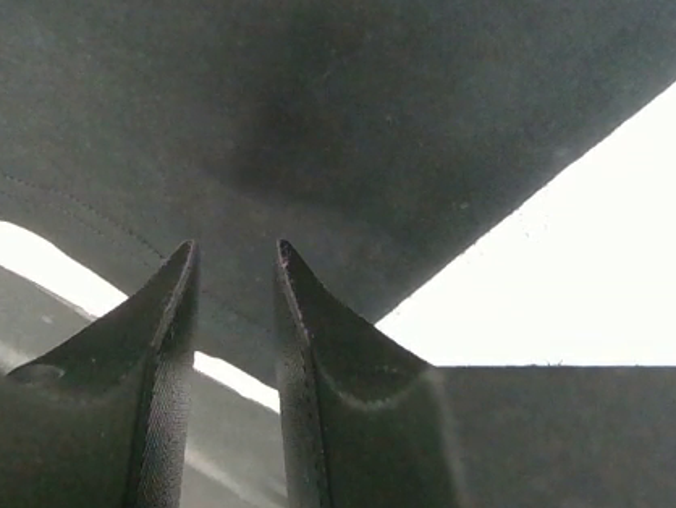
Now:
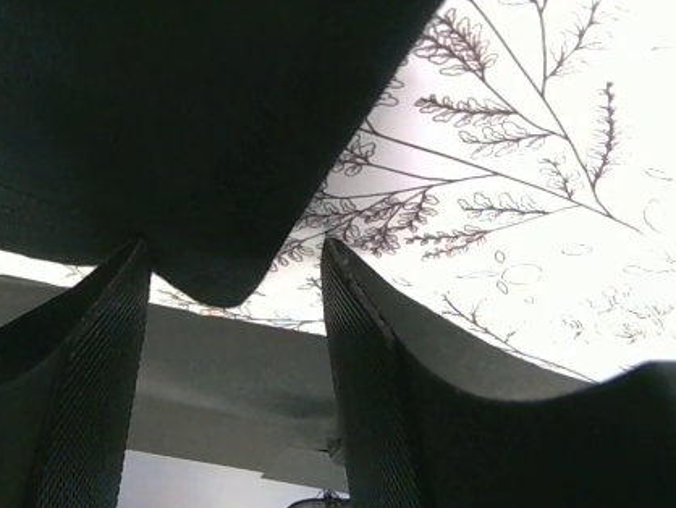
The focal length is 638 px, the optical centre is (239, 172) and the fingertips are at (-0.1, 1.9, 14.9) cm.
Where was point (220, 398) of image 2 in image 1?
[228, 473]
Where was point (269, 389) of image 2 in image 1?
[272, 475]
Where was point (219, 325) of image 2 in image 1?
[251, 410]
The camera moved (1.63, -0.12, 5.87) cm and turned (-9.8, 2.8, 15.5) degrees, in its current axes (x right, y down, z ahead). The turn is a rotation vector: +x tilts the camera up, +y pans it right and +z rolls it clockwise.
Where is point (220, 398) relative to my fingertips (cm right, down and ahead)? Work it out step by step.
In image 1: (228, 473)
Lens distortion: small
Without the rotation = (228, 473) rotated by (9.8, -2.8, -15.5) degrees = (260, 346)
Shift in y = 346 - 398 = -52 px
Pixels from centre = 346 - 172 = 174 px
Depth = (focal length * move down - pixels from centre * move ahead) / shift = (638 * (-0.12) - 174 * 5.87) / (-52) = (-76.56 - 1021.38) / (-52) = -1097.94 / (-52) = 21.1 cm
Right of the camera = (x - centre x) * depth / focal length = (220 - 239) * 21.1 / 638 = -0.6 cm
Down from the camera = (y - centre y) * depth / focal length = (398 - 172) * 21.1 / 638 = 7.5 cm
From the fingertips = (right, down, depth) - fingertips = (-0.6, 7.5, 21.1) - (-0.1, 1.9, 14.9) = (-0.5, 5.6, 6.2) cm
Is that point where the fingertips would close? no
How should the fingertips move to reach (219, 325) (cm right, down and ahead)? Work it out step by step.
In image 1: (251, 410)
Lens distortion: small
Without the rotation = (251, 410) rotated by (9.8, -2.8, -15.5) degrees = (266, 286)
Shift in x = 266 - 219 = 47 px
Pixels from centre = 266 - 239 = 27 px
Depth = (focal length * move right - pixels from centre * move ahead) / shift = (638 * 1.63 - 27 * 5.87) / 47 = (1039.94 - 158.49) / 47 = 881.45 / 47 = 18.8 cm
Right of the camera = (x - centre x) * depth / focal length = (219 - 239) * 18.8 / 638 = -0.6 cm
Down from the camera = (y - centre y) * depth / focal length = (325 - 172) * 18.8 / 638 = 4.5 cm
From the fingertips = (right, down, depth) - fingertips = (-0.6, 4.5, 18.8) - (-0.1, 1.9, 14.9) = (-0.5, 2.6, 3.9) cm
Is that point where the fingertips would close? no
